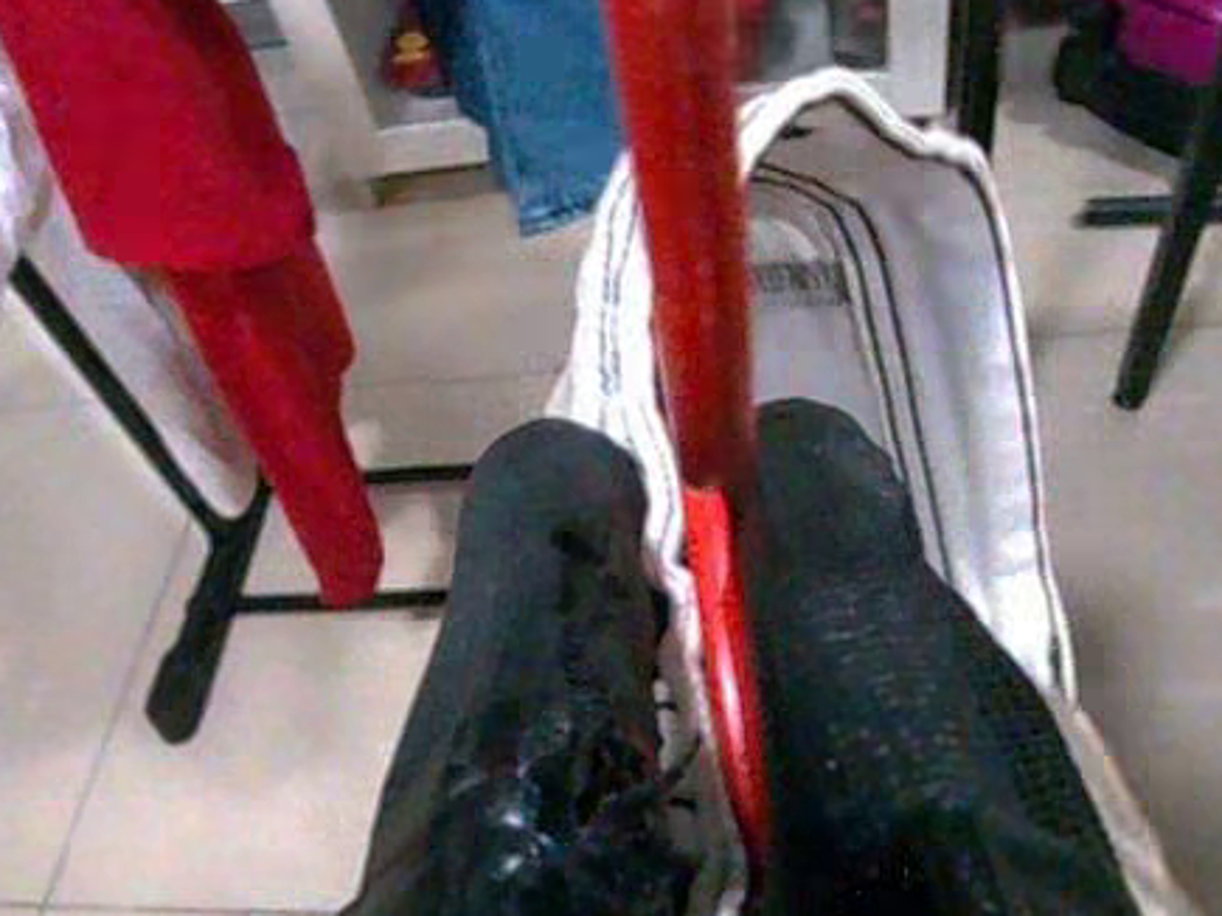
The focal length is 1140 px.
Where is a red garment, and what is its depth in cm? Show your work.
Position in the image: (139, 186)
Endpoints: (65, 188), (265, 98)
Size in the image = √((265 - 65)² + (188 - 98)²) = 219 px
Physical size ≈ 10.8 cm
Depth = focal length · physical size / size in the image = 1140 · 10.8 / 219 = 56.2 cm
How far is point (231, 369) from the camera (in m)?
0.684
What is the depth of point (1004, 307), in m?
0.145
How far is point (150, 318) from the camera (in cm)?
85.7
